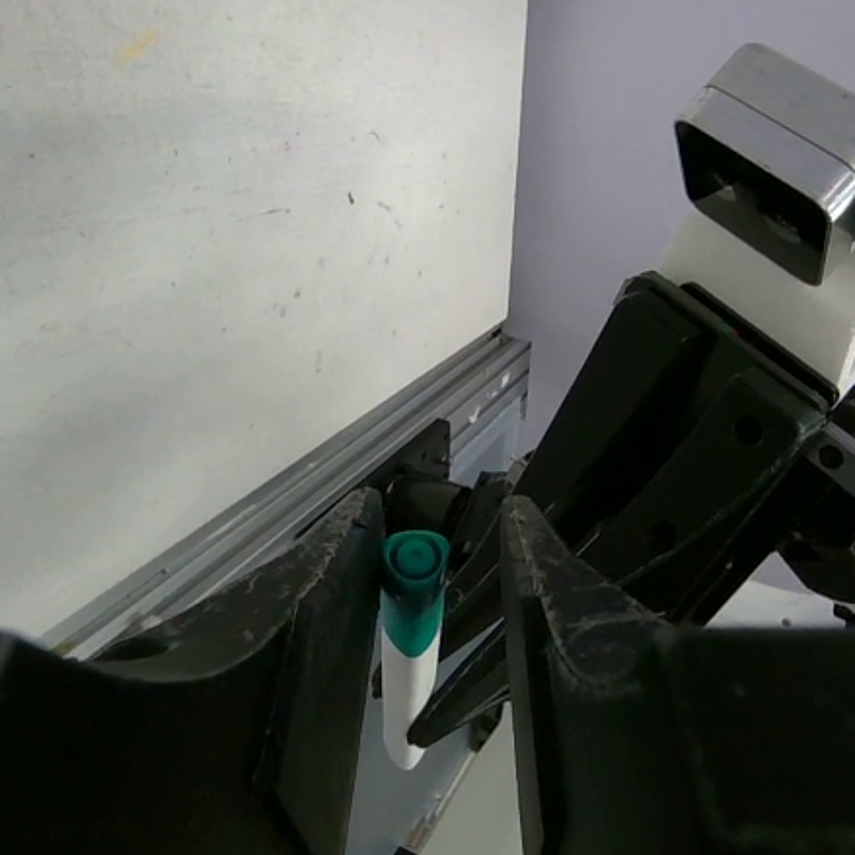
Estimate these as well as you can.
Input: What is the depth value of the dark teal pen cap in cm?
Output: 13.6
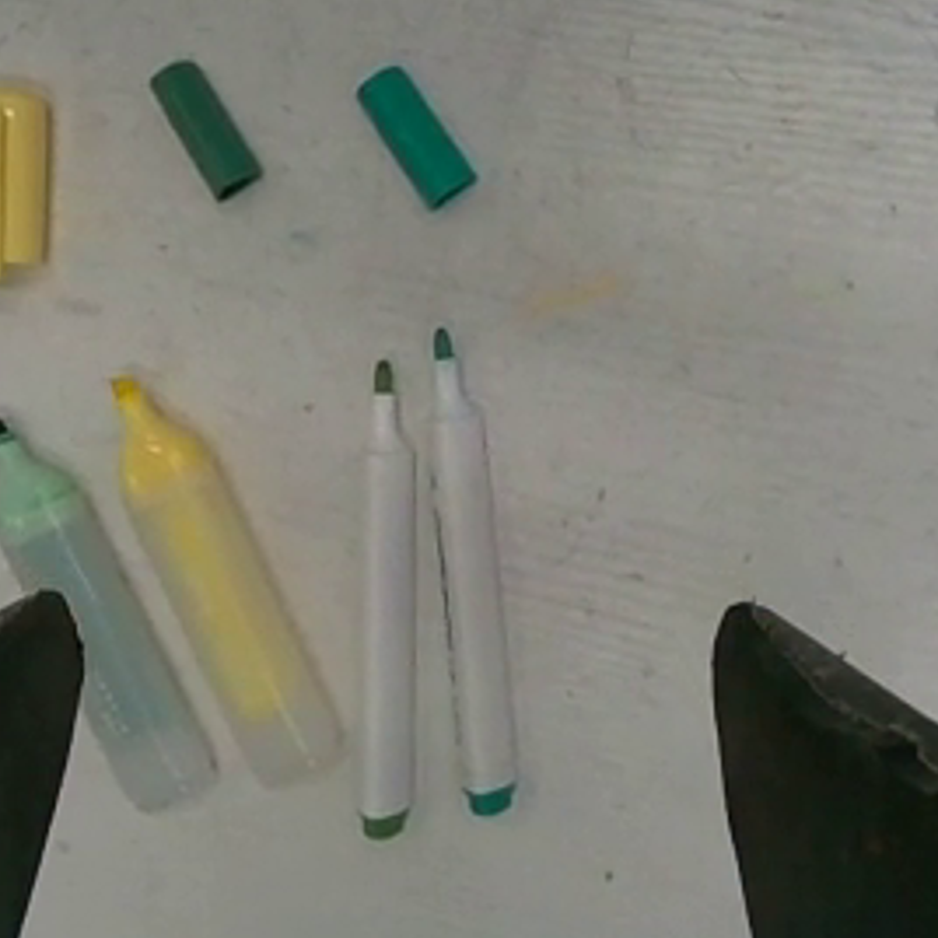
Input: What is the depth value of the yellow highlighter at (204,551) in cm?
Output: 32.2
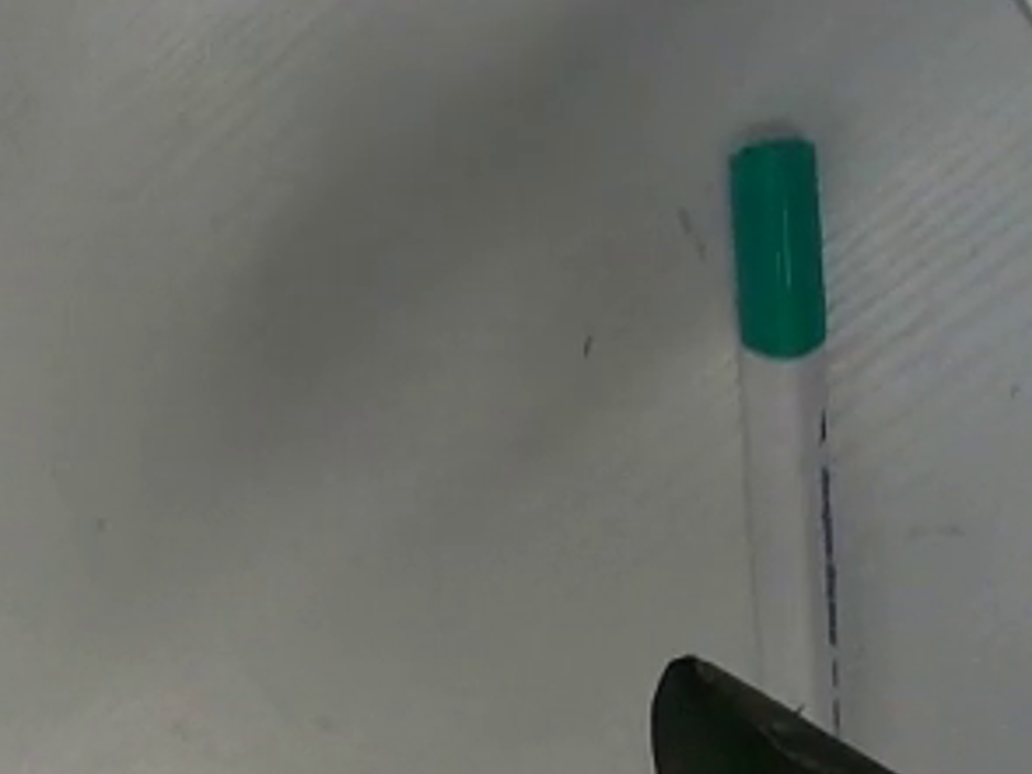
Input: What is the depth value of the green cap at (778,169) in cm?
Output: 19.9
